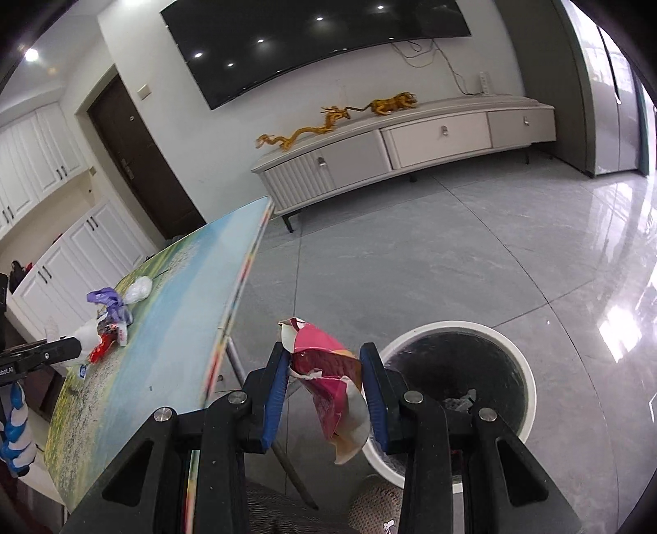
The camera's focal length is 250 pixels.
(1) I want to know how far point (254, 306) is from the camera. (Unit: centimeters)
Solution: 100.4 cm
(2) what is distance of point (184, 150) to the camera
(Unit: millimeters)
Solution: 1251 mm
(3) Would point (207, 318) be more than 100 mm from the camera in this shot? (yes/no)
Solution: yes
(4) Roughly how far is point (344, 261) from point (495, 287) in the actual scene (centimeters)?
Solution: 56.6 cm
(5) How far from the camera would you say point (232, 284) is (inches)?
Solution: 10.5 in
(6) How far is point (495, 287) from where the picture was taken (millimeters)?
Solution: 638 mm
